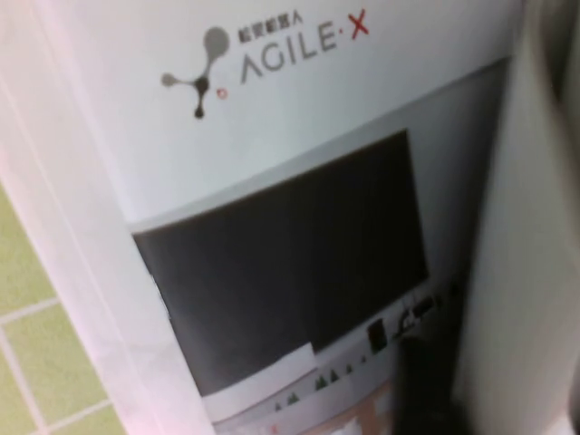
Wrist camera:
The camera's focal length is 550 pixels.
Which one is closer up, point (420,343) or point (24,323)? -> point (420,343)
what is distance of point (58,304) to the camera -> about 7.8 in
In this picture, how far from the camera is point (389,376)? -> about 4.1 in
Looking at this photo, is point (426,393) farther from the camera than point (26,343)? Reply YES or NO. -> NO
